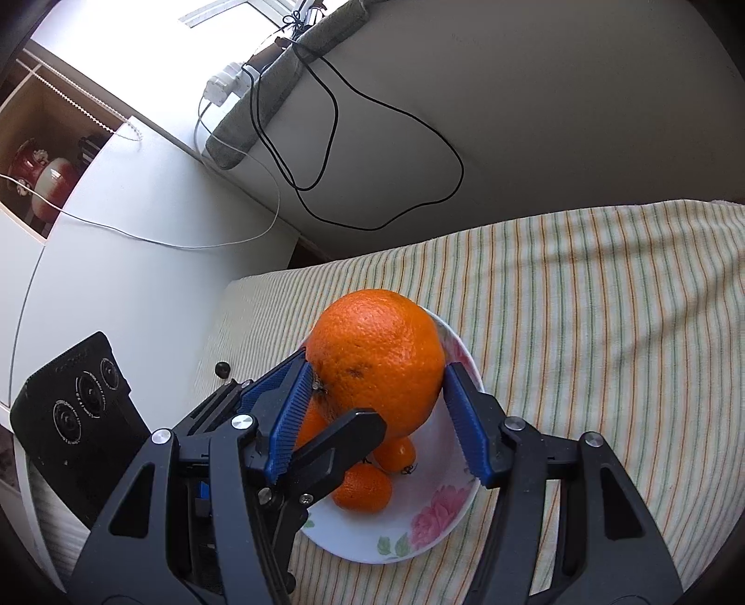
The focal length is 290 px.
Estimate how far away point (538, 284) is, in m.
0.158
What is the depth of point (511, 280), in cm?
17.1
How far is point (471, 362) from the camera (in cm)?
13.3
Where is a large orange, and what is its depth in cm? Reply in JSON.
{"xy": [373, 349], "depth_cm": 10.1}
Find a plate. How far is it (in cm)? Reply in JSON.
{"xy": [430, 499], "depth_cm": 12.4}
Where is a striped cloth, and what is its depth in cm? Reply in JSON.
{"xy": [606, 320], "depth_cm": 12.1}
